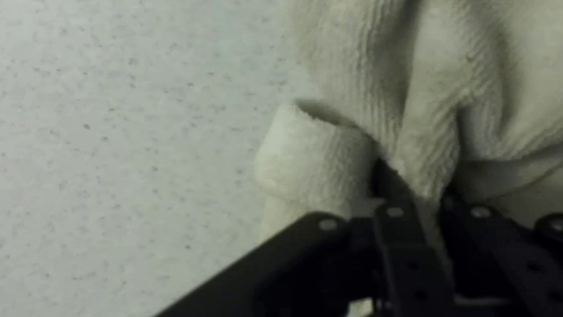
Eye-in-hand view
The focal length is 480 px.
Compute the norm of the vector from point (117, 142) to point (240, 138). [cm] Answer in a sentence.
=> The straight-line distance between point (117, 142) and point (240, 138) is 5.6cm.
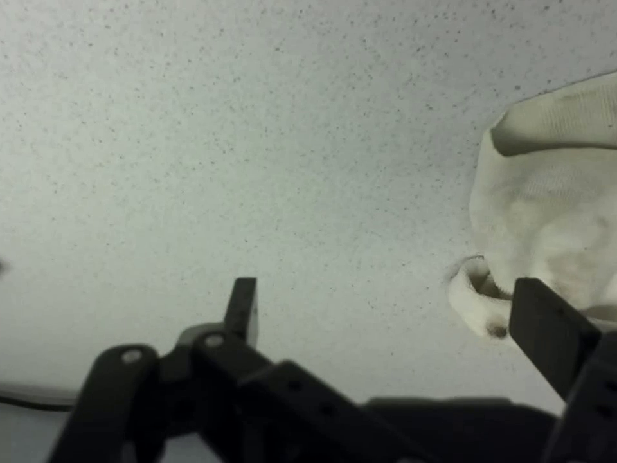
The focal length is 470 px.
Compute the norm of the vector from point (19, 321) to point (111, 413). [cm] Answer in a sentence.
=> The straight-line distance between point (19, 321) and point (111, 413) is 53.9cm.
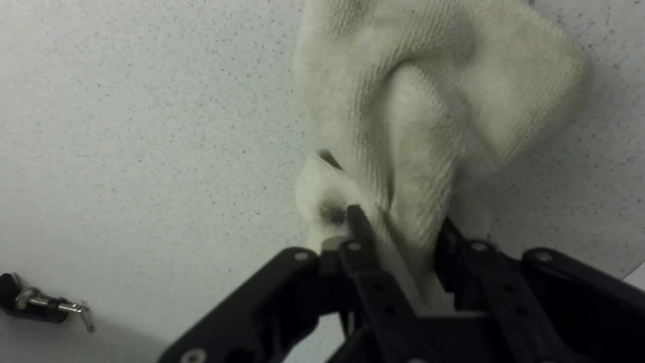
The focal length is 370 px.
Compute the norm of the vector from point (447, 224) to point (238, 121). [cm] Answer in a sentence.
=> The straight-line distance between point (447, 224) and point (238, 121) is 18.2cm.
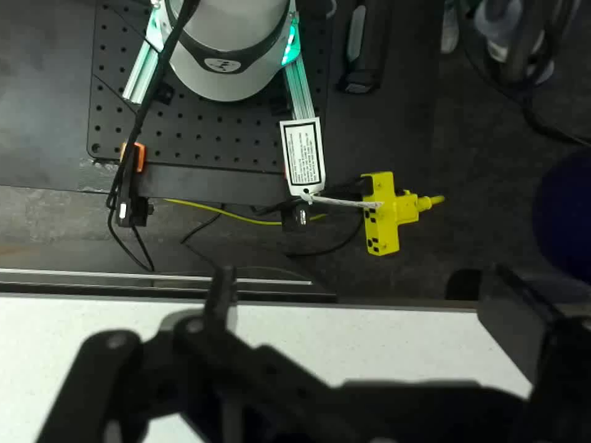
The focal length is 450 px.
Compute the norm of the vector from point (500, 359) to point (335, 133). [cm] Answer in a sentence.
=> The straight-line distance between point (500, 359) and point (335, 133) is 38.7cm.
